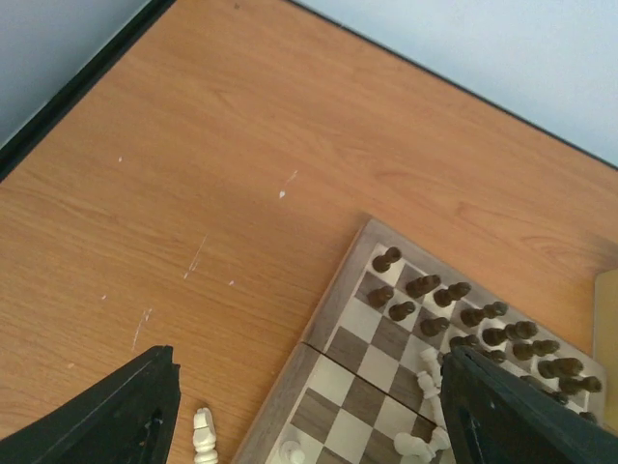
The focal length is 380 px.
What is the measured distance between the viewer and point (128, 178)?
13.98 inches

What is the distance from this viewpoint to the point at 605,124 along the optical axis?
0.537 meters

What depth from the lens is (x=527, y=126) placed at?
1.778 ft

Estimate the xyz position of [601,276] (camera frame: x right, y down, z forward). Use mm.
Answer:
(357, 53, 451)

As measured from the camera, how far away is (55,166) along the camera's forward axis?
34.1cm

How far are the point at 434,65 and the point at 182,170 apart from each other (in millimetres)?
404

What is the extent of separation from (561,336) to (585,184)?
0.244 m

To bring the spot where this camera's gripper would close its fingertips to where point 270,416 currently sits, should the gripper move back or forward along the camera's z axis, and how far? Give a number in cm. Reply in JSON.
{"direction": "forward", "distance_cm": 18.6}

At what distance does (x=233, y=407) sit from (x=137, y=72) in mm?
353

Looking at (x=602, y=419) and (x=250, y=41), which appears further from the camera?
(x=250, y=41)

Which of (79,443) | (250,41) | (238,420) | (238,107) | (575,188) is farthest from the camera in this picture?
(575,188)

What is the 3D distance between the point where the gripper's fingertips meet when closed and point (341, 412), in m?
0.229

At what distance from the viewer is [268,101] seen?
1.434 ft

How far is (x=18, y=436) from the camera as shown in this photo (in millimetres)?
56

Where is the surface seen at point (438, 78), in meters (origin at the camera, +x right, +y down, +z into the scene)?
(0.189, -0.220, 0.534)

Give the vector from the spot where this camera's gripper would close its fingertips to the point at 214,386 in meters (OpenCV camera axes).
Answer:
(-0.075, 0.088, 0.208)

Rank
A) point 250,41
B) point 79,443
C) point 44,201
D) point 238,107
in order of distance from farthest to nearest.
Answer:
1. point 250,41
2. point 238,107
3. point 44,201
4. point 79,443

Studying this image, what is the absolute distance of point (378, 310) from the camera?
13.39 inches

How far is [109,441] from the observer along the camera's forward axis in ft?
0.227

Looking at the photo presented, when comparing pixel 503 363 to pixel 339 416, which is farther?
pixel 503 363

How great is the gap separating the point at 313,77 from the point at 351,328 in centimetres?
31.3

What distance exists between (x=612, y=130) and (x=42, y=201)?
2.354ft

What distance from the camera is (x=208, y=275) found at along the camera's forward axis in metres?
0.338

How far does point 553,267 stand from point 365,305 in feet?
0.885

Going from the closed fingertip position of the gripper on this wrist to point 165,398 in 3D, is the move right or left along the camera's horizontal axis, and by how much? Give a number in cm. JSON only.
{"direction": "left", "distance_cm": 3.7}

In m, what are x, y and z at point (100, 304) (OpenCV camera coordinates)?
(-0.167, 0.058, 0.305)

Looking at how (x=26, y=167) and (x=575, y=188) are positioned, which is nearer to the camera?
(x=26, y=167)
